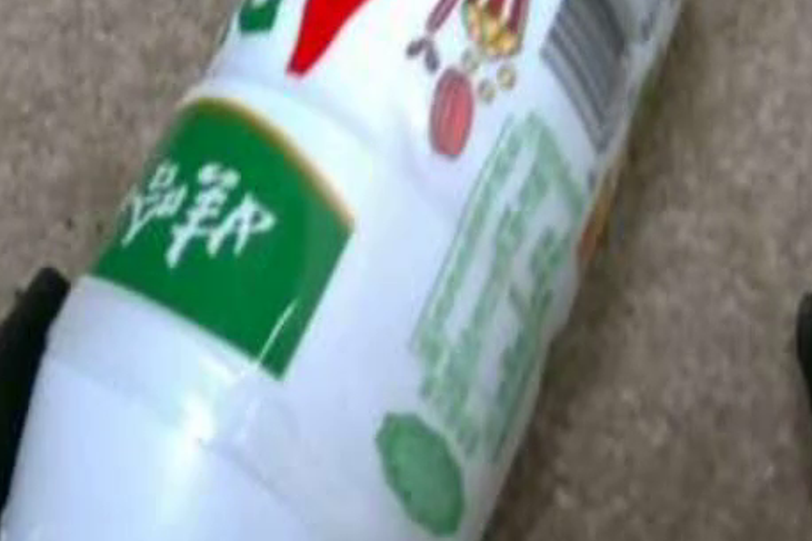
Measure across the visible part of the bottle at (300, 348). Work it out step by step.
True span: about 5.4 cm
Edges: (94, 268), (522, 434)
Span in the image = sqrt((522 - 94)^2 + (434 - 268)^2) = 459 px
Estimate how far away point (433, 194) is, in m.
0.101
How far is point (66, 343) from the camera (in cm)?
9.9
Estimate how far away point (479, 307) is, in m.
0.103
